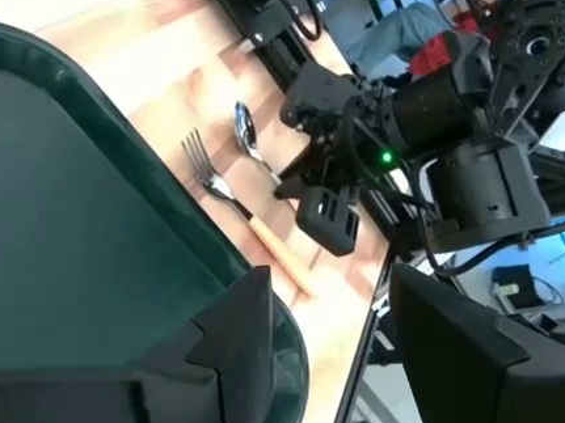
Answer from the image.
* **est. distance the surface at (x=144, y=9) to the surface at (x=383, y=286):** 38.9 cm
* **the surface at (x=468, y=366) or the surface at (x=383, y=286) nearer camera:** the surface at (x=468, y=366)
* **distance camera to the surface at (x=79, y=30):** 31.7 cm
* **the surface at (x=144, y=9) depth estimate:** 37.1 cm
